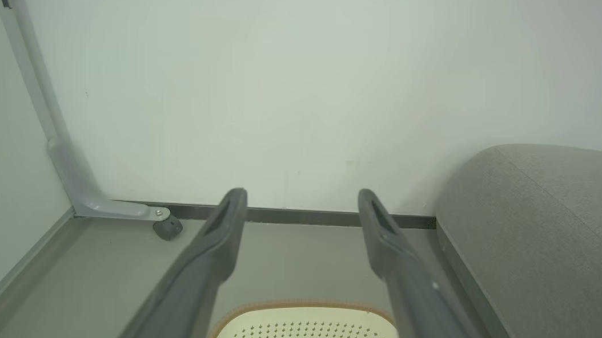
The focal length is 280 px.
Need the closer of the surface at (518,211) and the surface at (312,192) to the camera. surface at (518,211)
the depth at the surface at (30,305) (mm)? Leave out the unit. 486
So how far away from us is the surface at (20,321) in this picture (mm)? Leave out the unit. 460
distance from camera to the surface at (438,50) (mm)? Leave out the unit. 550
Please verify whether the lens is less than 200 millimetres from the surface at (11,282). nope
What is the distance between the camera and the surface at (148,36) (mm)? Leave out the unit. 507
Distance, the surface at (518,211) to the surface at (11,282) (mm)? Leave out the unit. 916
